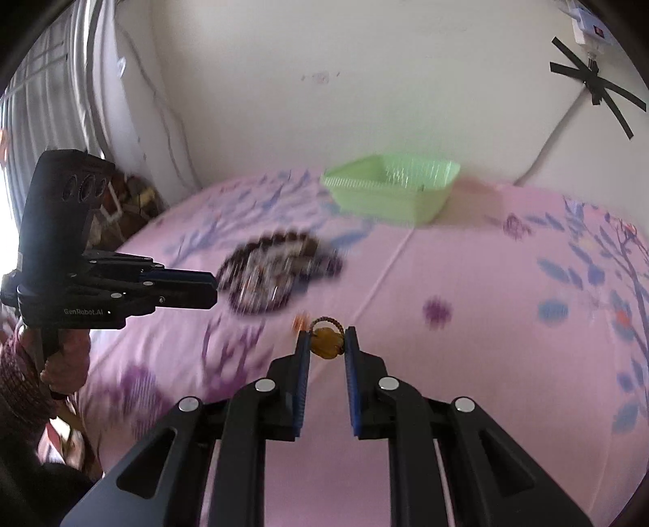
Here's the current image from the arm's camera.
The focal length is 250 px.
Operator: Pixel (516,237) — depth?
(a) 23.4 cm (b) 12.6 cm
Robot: a
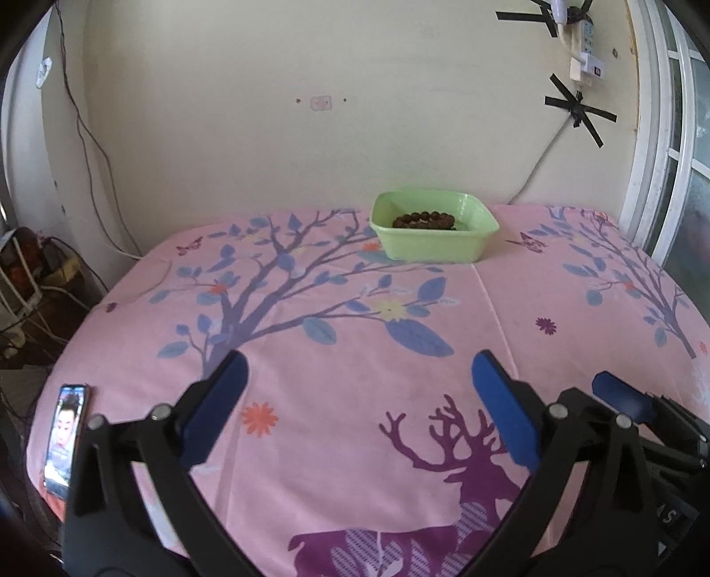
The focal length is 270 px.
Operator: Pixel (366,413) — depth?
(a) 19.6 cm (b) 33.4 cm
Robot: a
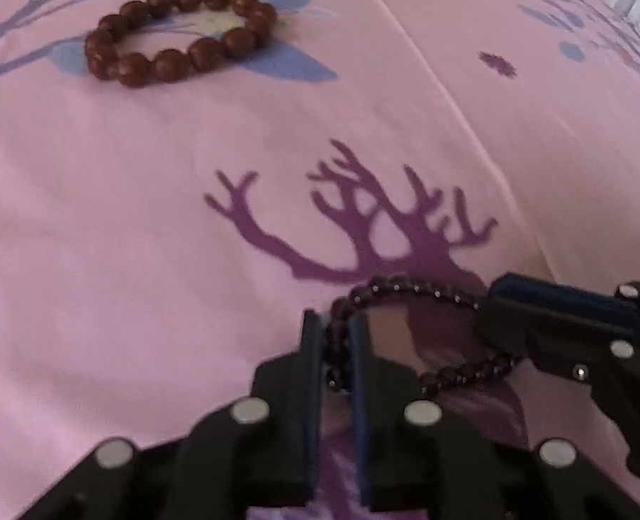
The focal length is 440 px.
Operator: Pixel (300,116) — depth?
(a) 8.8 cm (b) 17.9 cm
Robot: b
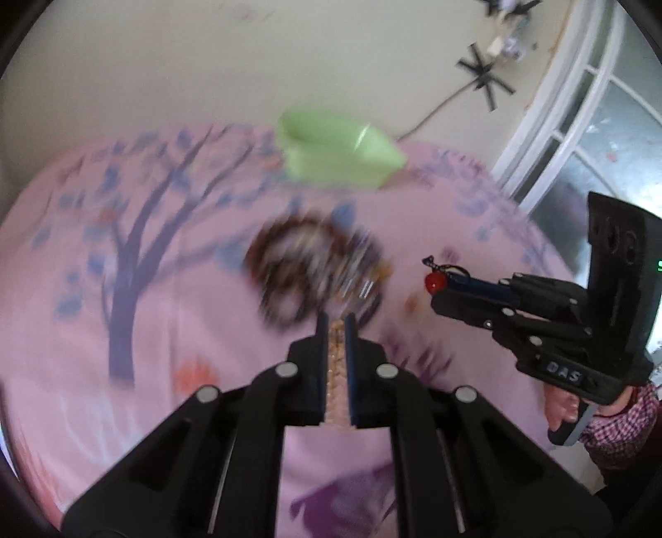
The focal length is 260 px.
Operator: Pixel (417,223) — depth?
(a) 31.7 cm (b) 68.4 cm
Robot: a
